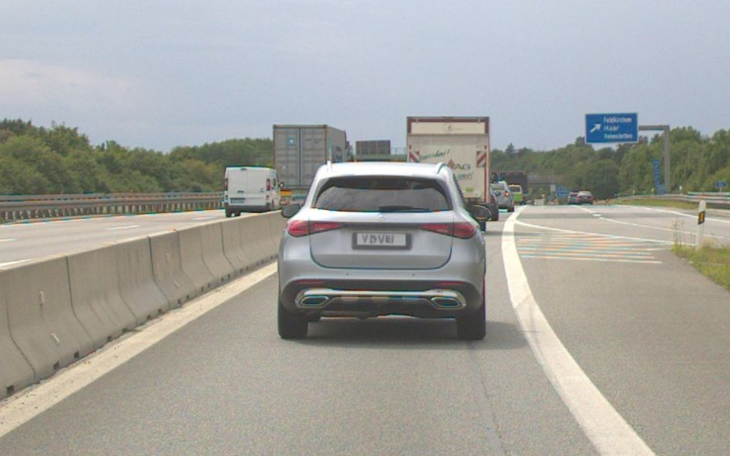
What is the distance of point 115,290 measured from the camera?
24468 mm

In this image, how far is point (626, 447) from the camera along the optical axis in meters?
14.8

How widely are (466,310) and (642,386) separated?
402cm

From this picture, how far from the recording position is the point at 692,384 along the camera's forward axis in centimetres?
1932

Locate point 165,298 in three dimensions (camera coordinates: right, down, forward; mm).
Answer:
(-2046, 712, 27519)

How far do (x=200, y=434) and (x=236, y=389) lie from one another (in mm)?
3455

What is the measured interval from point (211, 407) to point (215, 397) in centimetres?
86

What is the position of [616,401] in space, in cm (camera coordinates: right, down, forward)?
(167, 115, 1781)

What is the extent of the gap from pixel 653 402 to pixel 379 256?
18.2ft

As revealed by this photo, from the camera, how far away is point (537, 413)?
55.8ft

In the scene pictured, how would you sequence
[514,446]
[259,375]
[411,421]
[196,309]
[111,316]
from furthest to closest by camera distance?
1. [196,309]
2. [111,316]
3. [259,375]
4. [411,421]
5. [514,446]

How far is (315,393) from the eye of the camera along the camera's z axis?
59.7 feet

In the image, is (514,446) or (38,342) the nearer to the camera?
(514,446)

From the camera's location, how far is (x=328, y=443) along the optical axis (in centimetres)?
1491

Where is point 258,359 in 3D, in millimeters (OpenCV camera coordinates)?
(-852, 1043, 21548)

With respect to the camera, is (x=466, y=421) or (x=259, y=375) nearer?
(x=466, y=421)

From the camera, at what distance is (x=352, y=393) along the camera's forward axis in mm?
18217

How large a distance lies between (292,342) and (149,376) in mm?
4269

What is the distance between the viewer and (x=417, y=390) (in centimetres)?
1867

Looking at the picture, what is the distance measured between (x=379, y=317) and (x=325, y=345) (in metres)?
0.55

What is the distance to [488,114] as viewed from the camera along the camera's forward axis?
70.5 metres

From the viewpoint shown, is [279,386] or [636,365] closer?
[279,386]

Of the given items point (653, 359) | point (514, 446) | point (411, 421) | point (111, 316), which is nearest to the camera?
point (514, 446)
